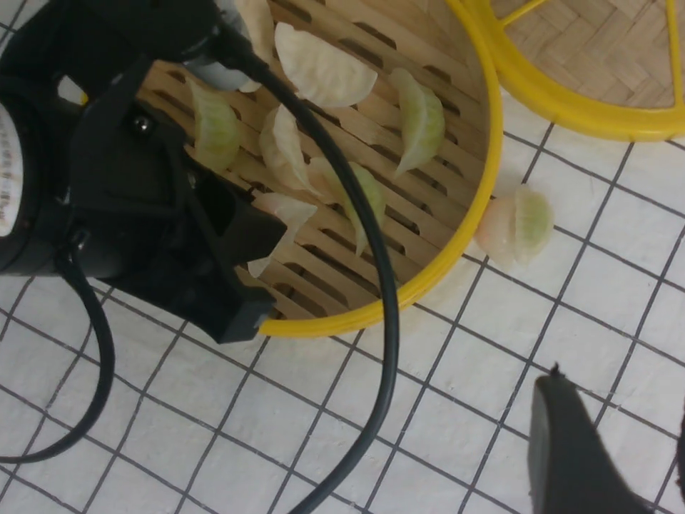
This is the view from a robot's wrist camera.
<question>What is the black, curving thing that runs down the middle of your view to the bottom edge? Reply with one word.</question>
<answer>Cable</answer>
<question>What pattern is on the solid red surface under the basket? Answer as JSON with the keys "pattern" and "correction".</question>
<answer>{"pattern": "grid of dark lines", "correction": "The surface is white, not solid red."}</answer>
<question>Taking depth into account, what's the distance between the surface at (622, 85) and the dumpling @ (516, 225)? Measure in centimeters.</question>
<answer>10.2 cm</answer>
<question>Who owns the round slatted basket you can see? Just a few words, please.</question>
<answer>Can't tell from the photo.</answer>
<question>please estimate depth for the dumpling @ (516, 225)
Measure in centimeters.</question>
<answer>36.9 cm</answer>
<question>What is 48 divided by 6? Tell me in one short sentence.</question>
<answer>48 divided by 6 is 8.</answer>
